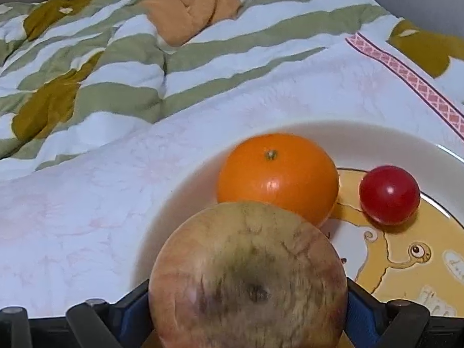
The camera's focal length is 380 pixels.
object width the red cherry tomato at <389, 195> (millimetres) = 33
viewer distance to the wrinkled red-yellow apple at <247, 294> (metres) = 0.11
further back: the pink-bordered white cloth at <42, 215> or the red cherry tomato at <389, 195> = pink-bordered white cloth
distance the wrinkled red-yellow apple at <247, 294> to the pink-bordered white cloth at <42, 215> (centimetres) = 18
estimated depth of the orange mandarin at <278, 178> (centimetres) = 17
